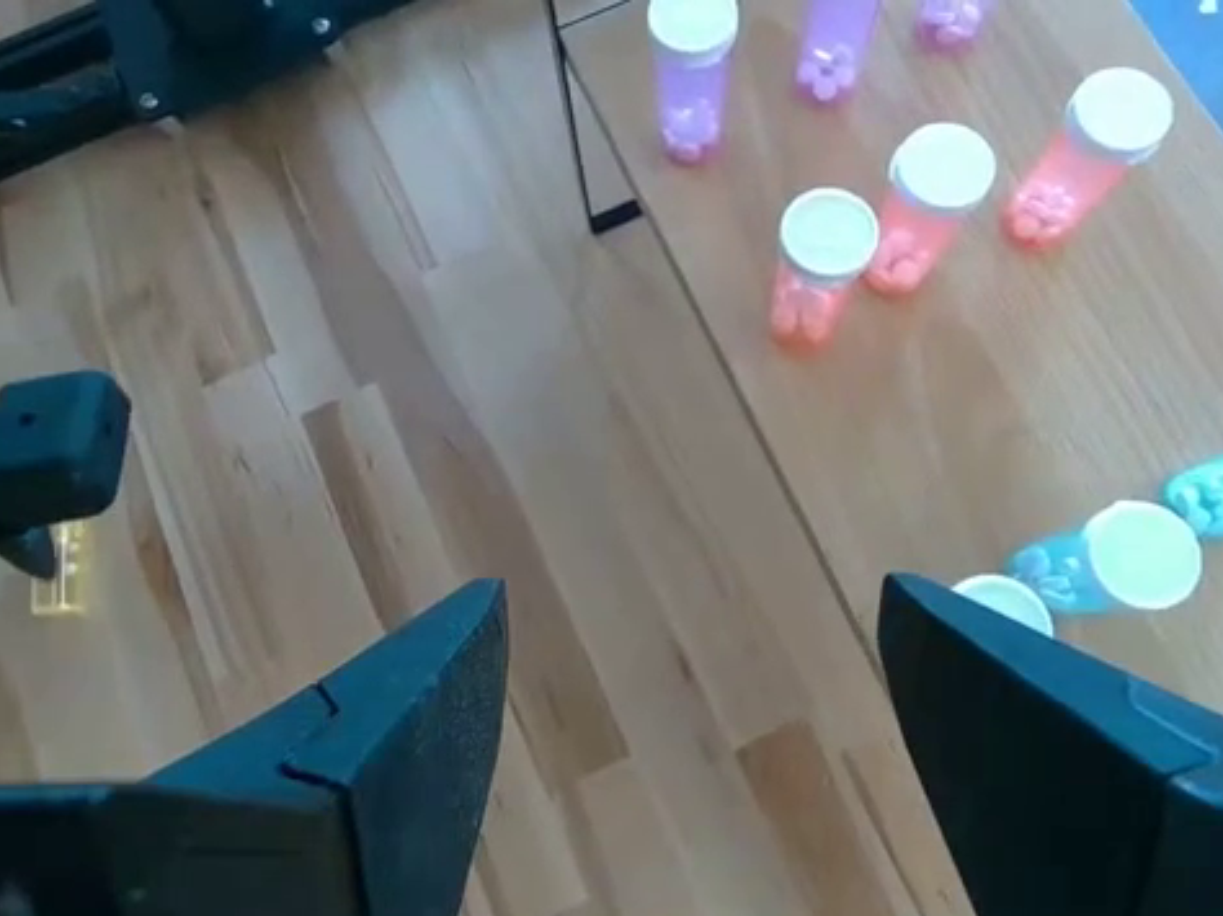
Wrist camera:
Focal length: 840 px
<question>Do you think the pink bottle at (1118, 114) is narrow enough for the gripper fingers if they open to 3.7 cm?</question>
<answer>Yes.</answer>
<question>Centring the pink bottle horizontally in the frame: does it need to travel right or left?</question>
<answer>left</answer>
